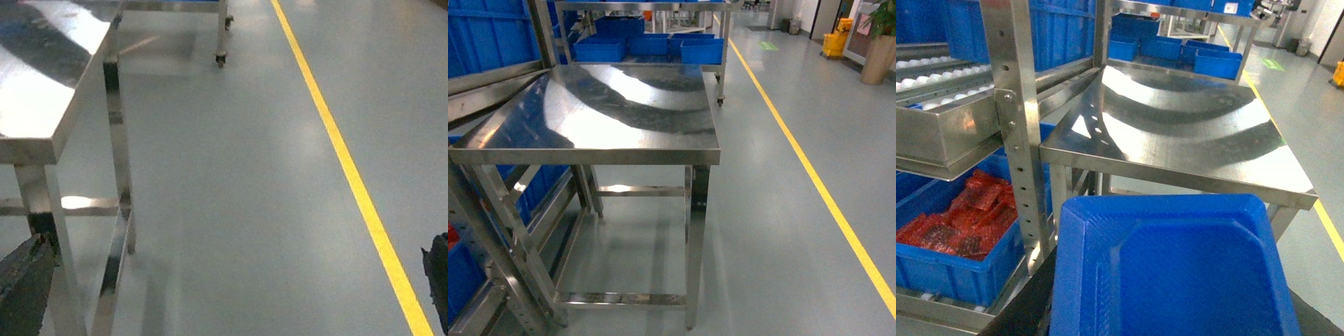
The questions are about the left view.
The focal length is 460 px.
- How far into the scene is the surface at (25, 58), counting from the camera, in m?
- 0.751 metres.
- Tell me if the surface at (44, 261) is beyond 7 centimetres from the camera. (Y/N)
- Y.
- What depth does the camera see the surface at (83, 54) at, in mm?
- 767 millimetres.
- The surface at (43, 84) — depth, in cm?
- 66.0 centimetres.
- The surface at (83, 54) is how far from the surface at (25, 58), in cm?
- 9.5 centimetres.
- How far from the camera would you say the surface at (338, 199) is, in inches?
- 69.4 inches.
